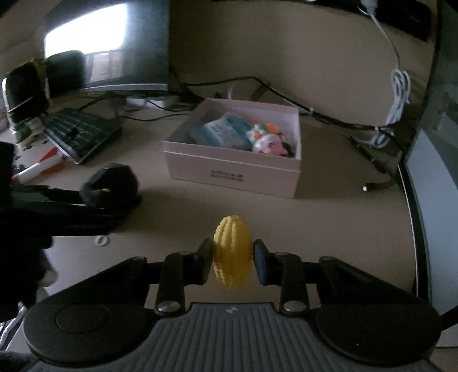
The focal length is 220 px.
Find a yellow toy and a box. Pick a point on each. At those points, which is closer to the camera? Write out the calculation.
Yellow toy: at (232, 254), depth ≈ 12.1 cm
Box: at (233, 167), depth ≈ 29.9 cm
Depths: 12.1 < 29.9
Answer: yellow toy
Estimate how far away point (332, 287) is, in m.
0.07
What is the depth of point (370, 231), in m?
0.26
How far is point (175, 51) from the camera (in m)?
0.50
